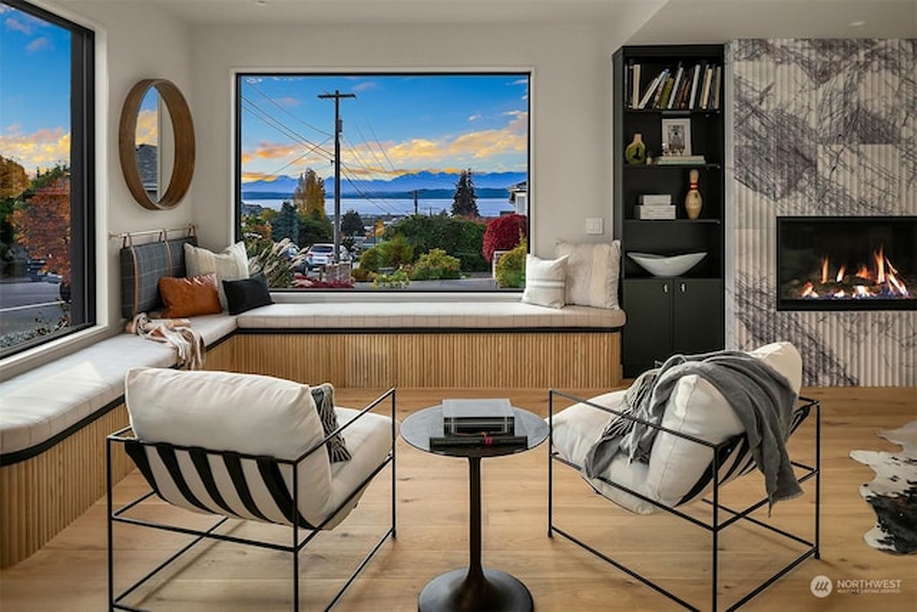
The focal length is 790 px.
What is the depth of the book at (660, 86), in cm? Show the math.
Edges: (667, 69), (654, 108)
Physical size ≈ 29.7 cm
Size in the image = sqrt((667 - 654)^2 + (108 - 69)^2) = 41 px
Depth = focal length * physical size / size in the image = 790 * 29.7 / 41 = 572.3 cm
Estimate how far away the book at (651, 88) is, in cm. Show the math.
Edges: (663, 71), (640, 109)
Physical size ≈ 31.3 cm
Size in the image = sqrt((663 - 640)^2 + (109 - 71)^2) = 44 px
Depth = focal length * physical size / size in the image = 790 * 31.3 / 44 = 562.0 cm
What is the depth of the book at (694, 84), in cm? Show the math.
Edges: (697, 64), (690, 109)
Physical size ≈ 32.1 cm
Size in the image = sqrt((697 - 690)^2 + (109 - 64)^2) = 46 px
Depth = focal length * physical size / size in the image = 790 * 32.1 / 46 = 551.3 cm
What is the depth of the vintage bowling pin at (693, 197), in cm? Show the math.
Edges: (693, 169), (693, 220)
Physical size ≈ 37.0 cm
Size in the image = 220 - 169 = 51 px
Depth = focal length * physical size / size in the image = 790 * 37.0 / 51 = 573.1 cm
